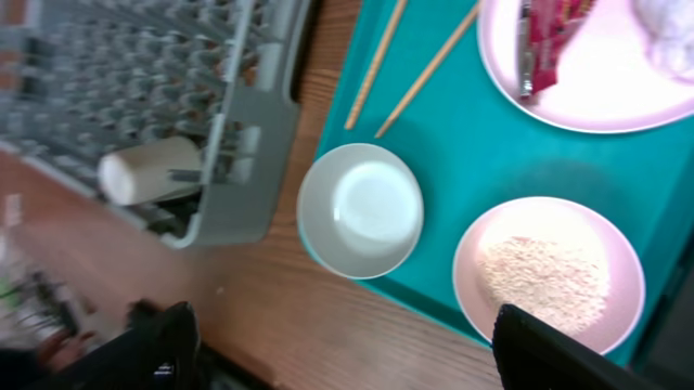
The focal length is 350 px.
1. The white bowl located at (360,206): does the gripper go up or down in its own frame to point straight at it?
down
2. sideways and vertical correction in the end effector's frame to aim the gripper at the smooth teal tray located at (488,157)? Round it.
right: 5 in, down: 1 in
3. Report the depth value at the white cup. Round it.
14 in
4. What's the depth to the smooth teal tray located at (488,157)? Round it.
12 in
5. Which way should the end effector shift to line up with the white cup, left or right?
left
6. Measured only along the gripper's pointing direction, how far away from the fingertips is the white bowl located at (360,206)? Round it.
10 in
